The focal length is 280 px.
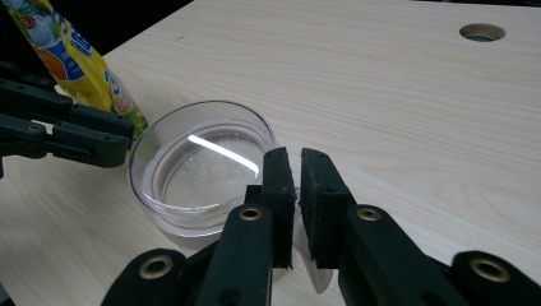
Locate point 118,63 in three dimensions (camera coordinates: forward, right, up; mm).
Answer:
(471, -260, 153)

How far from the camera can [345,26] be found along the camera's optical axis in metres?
0.430

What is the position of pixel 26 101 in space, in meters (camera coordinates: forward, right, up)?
(0.175, -0.155, 0.033)

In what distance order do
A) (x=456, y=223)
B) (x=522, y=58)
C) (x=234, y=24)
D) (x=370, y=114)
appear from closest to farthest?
(x=456, y=223) < (x=370, y=114) < (x=522, y=58) < (x=234, y=24)

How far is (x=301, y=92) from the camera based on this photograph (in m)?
0.336

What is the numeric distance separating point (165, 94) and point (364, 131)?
0.871 ft

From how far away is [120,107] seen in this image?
24.9cm

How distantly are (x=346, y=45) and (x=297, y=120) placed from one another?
0.545 ft

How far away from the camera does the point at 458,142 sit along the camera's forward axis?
251 mm

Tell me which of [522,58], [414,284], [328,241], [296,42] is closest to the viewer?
[414,284]

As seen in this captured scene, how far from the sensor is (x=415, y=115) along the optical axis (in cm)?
28.1

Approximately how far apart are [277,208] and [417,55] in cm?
35.6

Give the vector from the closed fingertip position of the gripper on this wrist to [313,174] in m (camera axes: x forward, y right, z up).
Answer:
(-0.024, 0.005, 0.000)

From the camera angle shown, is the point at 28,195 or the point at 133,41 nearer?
the point at 28,195

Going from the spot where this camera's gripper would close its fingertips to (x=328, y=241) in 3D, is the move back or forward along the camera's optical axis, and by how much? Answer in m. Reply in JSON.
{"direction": "back", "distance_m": 0.034}

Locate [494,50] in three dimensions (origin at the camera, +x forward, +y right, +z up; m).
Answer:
(0.332, 0.270, 0.124)

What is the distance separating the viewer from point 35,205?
0.931 ft

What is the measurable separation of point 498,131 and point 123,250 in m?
0.348

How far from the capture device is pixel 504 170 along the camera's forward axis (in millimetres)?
225

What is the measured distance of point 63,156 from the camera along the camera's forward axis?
6.83 inches

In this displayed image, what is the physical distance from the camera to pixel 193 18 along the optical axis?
0.549m

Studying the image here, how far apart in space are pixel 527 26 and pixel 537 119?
183 mm

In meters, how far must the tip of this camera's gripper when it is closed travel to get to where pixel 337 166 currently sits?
0.151

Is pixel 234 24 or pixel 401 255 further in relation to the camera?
pixel 234 24

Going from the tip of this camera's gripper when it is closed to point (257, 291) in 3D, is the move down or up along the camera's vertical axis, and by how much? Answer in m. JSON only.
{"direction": "down", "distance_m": 0.017}

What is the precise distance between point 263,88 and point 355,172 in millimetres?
168

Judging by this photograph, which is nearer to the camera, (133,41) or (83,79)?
(83,79)
